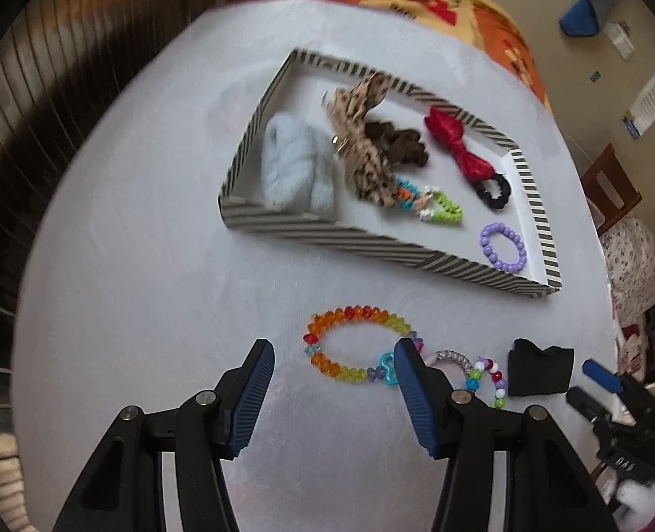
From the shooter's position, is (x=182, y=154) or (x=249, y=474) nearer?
(x=249, y=474)

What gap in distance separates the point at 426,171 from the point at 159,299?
0.854 feet

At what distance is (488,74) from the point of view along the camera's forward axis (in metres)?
0.325

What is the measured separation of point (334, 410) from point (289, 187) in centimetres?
14.2

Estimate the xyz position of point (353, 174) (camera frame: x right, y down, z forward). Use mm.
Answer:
(21, -73, 210)

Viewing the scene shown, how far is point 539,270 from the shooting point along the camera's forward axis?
0.243 meters

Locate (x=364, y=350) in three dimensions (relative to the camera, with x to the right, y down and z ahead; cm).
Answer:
(2.5, 5.6, 17.5)

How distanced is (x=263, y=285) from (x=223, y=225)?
52mm

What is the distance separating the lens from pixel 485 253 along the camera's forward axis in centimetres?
23.4

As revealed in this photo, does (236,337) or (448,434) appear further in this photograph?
(236,337)

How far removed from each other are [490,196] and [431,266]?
0.138 metres

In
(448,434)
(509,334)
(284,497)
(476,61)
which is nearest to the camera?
(448,434)

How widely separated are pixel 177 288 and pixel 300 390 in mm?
101

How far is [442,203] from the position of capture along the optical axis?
24.0cm

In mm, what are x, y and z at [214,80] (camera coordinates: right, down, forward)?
(-125, -204, 230)

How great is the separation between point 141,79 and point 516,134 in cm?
56.1

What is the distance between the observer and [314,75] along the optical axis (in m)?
0.265

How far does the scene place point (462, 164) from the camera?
25.6cm

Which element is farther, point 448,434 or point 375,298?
point 375,298

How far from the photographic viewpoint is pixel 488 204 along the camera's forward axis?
26.1cm

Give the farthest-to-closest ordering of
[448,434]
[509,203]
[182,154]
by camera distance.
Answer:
[509,203] → [182,154] → [448,434]

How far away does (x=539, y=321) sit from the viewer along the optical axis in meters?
0.235

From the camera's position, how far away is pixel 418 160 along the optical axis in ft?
0.803
